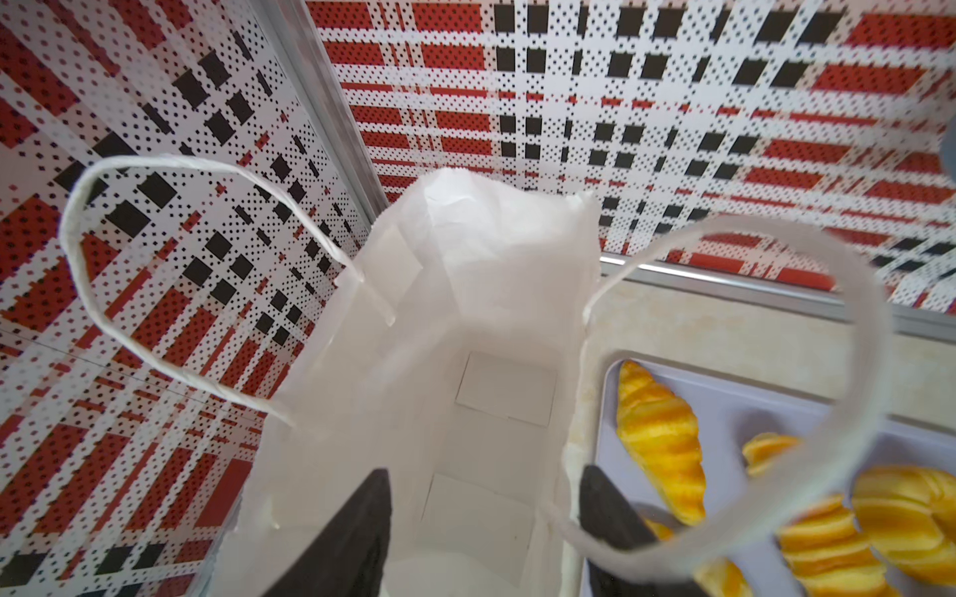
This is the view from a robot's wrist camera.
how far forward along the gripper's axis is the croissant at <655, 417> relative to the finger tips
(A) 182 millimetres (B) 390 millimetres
A

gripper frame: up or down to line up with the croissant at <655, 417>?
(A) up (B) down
B

